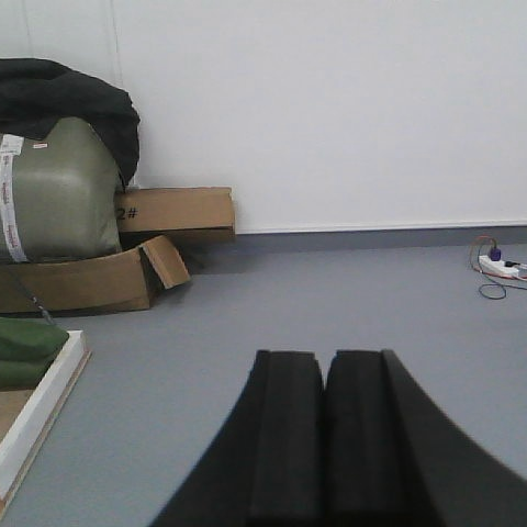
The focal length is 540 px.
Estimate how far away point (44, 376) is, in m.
1.574
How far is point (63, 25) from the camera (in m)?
2.211
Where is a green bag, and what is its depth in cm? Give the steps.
Location: (13, 350)
Edge pixels: (21, 321), (21, 388)
Size in the image = 388 - 321 = 67 px
Real size ≈ 19.3 cm
Distance = focal length · real size / size in the image = 540 · 19.3 / 67 = 155.6 cm
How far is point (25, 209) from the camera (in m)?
1.881
